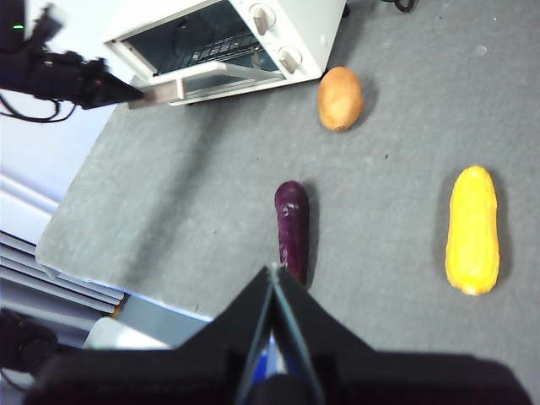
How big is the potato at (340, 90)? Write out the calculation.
Physical size ≈ 8.9 cm
Edges: (340, 66), (340, 131)
Apparent size = 131 - 66 = 65 px
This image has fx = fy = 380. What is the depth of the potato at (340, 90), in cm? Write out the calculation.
Distance from the camera = focal length * physical size / apparent size = 380 * 8.9 / 65 = 52.0 cm
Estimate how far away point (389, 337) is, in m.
0.382
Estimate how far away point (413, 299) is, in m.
0.387
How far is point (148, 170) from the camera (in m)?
0.760
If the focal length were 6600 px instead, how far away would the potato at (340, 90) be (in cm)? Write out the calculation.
Distance from the camera = focal length * physical size / apparent size = 6600 * 8.9 / 65 = 903.7 cm
